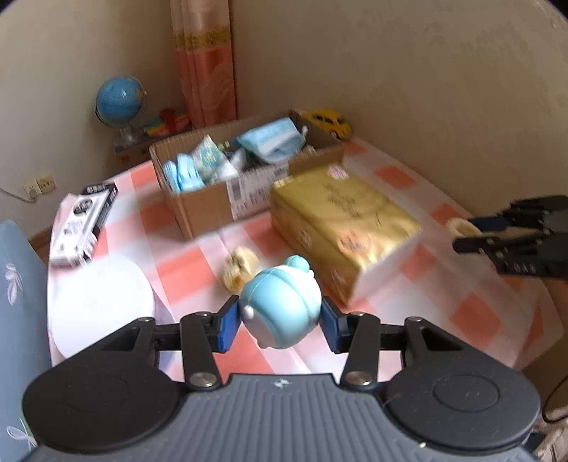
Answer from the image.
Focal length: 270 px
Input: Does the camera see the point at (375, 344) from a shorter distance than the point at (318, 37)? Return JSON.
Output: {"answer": true}
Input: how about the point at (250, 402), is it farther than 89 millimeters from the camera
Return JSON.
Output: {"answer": false}
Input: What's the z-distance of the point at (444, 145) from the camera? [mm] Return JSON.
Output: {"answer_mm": 337}
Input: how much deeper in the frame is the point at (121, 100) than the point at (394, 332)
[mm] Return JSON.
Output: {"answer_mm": 657}
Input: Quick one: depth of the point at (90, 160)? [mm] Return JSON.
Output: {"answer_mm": 957}
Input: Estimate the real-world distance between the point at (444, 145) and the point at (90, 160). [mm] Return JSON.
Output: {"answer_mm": 1315}
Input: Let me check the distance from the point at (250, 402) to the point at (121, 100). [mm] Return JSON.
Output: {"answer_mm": 1061}
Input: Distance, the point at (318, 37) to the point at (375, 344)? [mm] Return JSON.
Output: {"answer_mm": 580}
